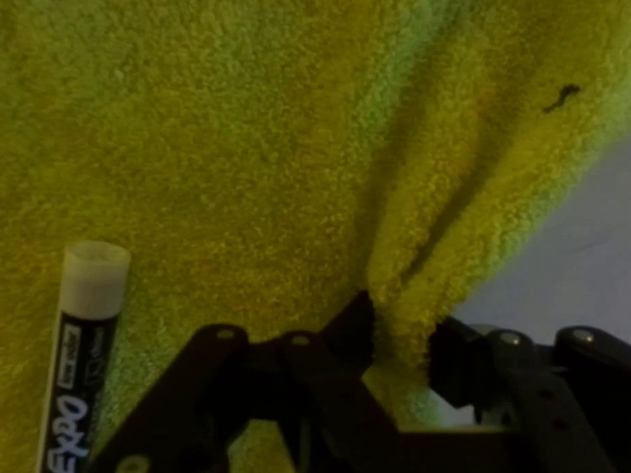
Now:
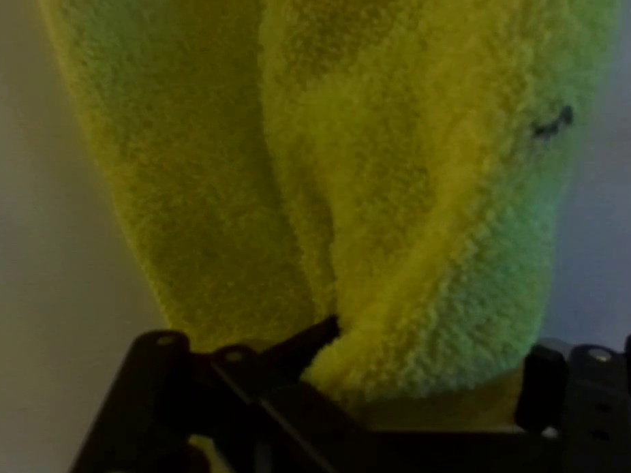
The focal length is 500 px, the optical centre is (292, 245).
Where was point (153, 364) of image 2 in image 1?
on the gripper
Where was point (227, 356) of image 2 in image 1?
on the gripper
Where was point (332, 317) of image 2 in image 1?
moved
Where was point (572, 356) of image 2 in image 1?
on the gripper
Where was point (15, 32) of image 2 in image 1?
out of view
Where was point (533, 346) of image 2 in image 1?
on the gripper
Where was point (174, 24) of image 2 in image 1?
out of view
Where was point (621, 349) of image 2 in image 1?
on the gripper
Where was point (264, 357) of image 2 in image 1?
on the gripper
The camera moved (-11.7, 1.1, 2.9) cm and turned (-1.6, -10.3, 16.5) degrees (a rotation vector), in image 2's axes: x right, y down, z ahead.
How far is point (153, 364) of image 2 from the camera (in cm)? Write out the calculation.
In image 1: it moves with the camera, so can't triangulate
Estimated depth ~ 11.1 cm
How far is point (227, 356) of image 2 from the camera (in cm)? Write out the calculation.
In image 1: it moves with the camera, so can't triangulate
Estimated depth ~ 11.6 cm
